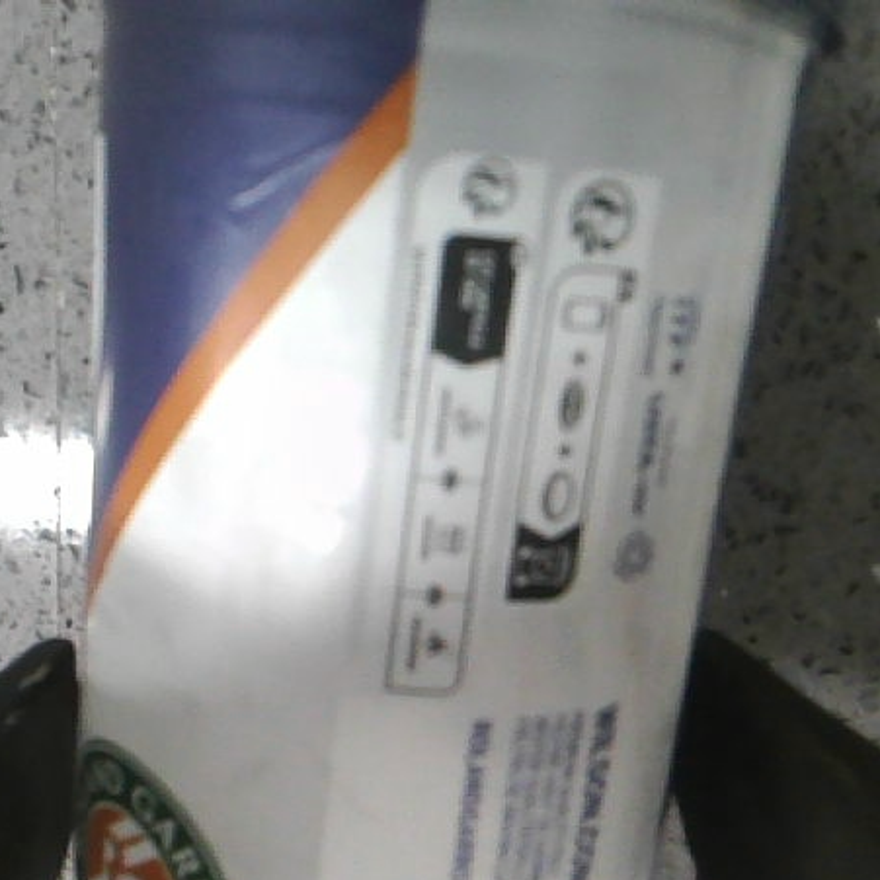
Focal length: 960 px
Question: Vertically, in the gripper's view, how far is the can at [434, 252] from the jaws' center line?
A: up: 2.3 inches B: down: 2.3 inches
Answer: A

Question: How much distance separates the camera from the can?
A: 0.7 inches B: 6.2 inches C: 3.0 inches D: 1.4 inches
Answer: C

